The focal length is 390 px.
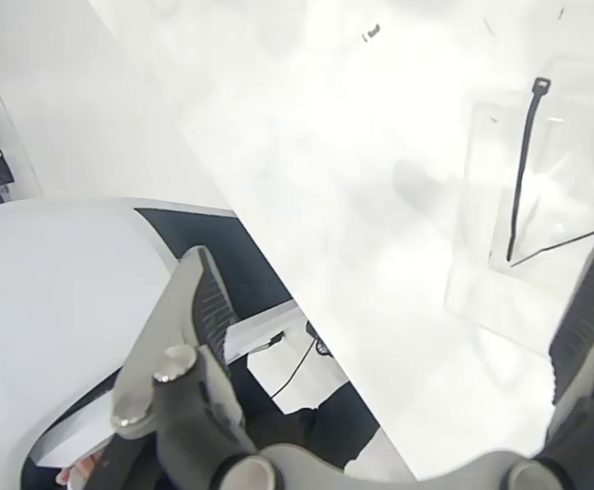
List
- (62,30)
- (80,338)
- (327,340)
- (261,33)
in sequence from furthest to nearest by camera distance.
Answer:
1. (62,30)
2. (80,338)
3. (327,340)
4. (261,33)

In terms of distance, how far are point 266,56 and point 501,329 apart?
0.722ft

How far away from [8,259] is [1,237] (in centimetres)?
2.0

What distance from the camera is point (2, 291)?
1.161ft

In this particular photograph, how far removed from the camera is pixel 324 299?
30.4cm

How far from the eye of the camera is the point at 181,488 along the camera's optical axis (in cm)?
7.3

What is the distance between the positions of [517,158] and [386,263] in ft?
0.36

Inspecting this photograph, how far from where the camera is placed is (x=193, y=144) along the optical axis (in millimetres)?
359

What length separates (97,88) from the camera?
7.547ft

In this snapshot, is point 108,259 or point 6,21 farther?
point 6,21

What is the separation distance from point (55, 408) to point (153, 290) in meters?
0.11

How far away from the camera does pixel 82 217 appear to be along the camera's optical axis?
41.0 cm

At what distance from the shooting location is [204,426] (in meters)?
0.08

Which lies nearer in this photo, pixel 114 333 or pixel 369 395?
pixel 369 395

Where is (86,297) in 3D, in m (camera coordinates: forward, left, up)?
(0.382, 0.167, -0.042)

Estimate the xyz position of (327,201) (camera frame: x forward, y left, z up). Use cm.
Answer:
(25.9, -2.4, 3.0)

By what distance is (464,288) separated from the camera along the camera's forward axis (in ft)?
0.65

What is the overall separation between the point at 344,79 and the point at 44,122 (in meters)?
3.50

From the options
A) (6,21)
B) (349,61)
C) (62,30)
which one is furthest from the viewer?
(6,21)

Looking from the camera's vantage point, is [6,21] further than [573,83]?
Yes

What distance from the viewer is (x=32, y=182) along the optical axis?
4074 millimetres

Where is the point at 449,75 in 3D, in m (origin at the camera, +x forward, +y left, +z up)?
(0.161, -0.071, 0.079)

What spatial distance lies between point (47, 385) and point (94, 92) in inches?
93.28
